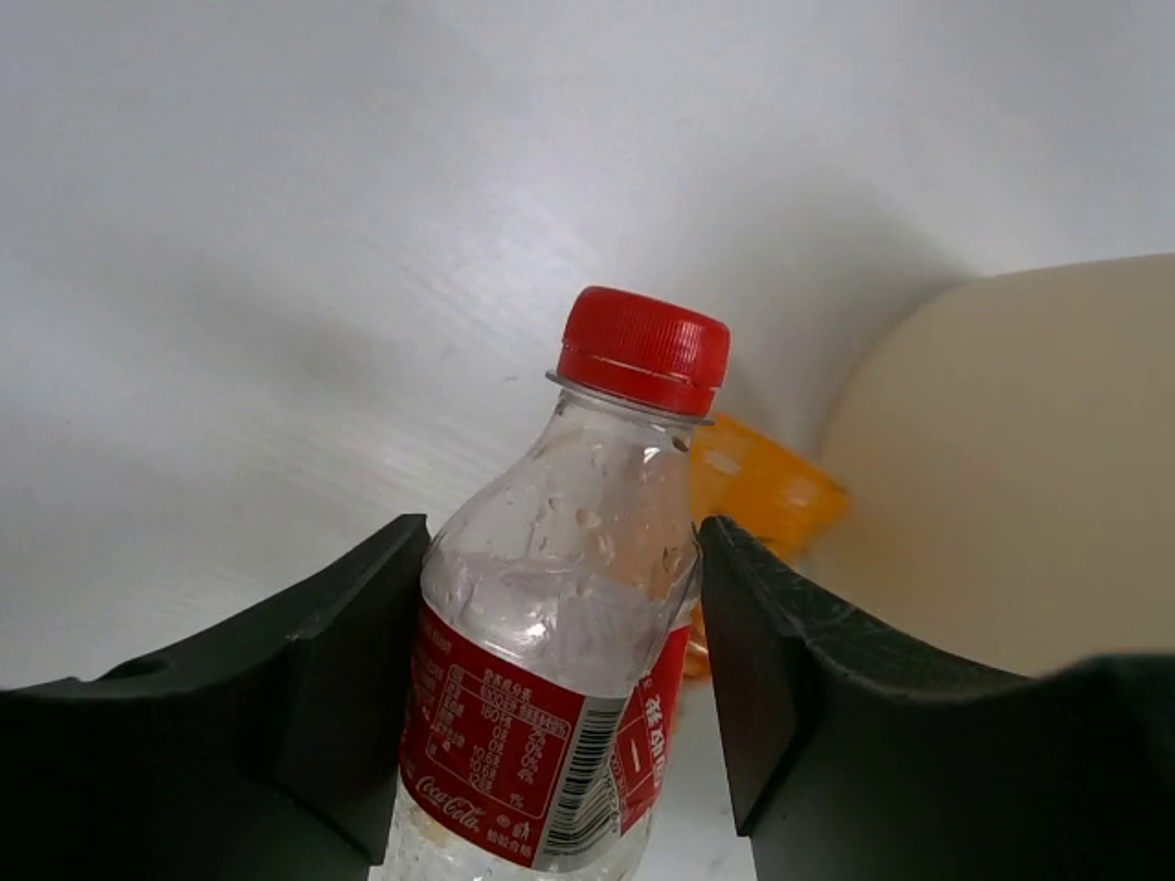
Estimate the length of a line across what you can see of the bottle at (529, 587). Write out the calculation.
Actual span ~ 4.7 cm
Opposite edges: (422, 574), (688, 607)
Apparent span = sqrt((688 - 422)**2 + (607 - 574)**2) = 268 px
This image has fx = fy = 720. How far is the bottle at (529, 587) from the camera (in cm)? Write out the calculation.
Depth = focal length * actual span / apparent span = 720 * 4.7 / 268 = 12.6 cm
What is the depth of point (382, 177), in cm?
21.5
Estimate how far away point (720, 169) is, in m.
0.266
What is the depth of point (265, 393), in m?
0.211
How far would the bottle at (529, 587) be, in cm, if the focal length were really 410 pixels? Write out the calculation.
Depth = focal length * actual span / apparent span = 410 * 4.7 / 268 = 7.2 cm
